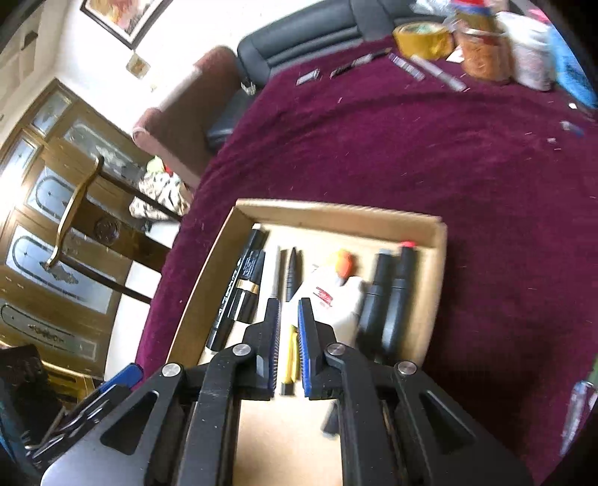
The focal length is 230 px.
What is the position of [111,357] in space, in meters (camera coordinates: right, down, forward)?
(-2.139, 1.367, 1.930)

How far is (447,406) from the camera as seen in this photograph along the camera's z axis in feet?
0.140

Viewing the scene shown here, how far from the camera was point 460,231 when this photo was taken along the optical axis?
0.466ft

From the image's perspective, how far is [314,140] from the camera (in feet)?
0.916

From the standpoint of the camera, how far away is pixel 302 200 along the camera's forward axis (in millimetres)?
245

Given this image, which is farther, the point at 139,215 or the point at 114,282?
the point at 139,215

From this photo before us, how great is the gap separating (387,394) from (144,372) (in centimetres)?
35.8

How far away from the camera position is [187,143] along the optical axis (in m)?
1.131

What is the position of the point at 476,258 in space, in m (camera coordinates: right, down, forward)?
(0.140, 0.010, 0.127)

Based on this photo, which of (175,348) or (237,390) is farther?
(175,348)

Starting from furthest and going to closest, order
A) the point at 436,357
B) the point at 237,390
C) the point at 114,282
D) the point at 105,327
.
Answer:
the point at 105,327 > the point at 114,282 > the point at 436,357 > the point at 237,390

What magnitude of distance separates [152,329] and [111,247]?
597mm

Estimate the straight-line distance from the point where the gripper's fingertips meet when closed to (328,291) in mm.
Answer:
41

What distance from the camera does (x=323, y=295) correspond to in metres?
0.157

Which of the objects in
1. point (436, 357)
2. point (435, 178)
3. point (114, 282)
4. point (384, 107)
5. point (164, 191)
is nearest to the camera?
point (436, 357)

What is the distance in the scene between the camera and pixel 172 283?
12.23 inches

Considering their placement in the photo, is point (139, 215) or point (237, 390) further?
point (139, 215)

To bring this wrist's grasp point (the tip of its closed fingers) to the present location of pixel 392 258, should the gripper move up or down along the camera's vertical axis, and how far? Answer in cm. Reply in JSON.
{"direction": "up", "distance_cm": 2.7}

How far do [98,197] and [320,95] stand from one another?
116.50 inches

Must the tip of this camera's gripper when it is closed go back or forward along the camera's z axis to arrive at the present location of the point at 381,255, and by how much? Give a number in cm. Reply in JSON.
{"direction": "forward", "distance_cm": 2.9}

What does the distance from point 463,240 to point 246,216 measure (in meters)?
0.218

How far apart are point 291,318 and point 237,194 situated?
7.96 inches

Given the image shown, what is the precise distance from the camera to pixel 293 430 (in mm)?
140

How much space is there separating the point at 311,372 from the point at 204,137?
1.420 metres

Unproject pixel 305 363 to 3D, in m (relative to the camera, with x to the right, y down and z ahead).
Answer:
(0.007, 0.041, 0.072)

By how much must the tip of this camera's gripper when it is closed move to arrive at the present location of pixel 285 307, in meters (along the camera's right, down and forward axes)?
(-0.002, 0.016, 0.063)

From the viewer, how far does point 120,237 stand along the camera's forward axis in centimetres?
69.5
